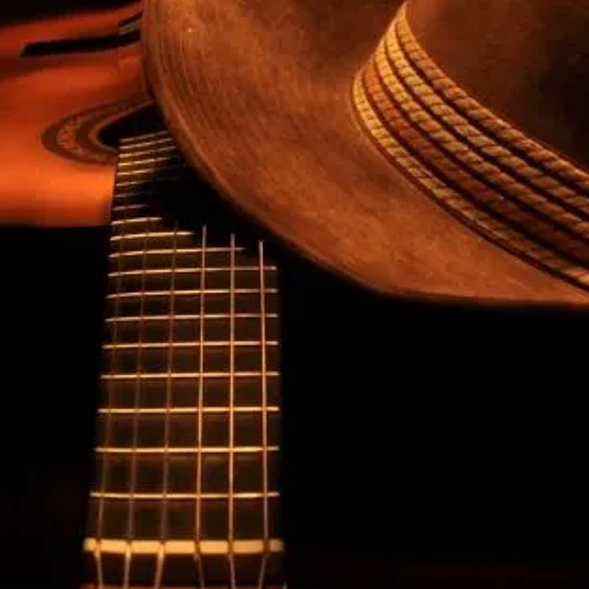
- depth at the guitar neck: 76cm
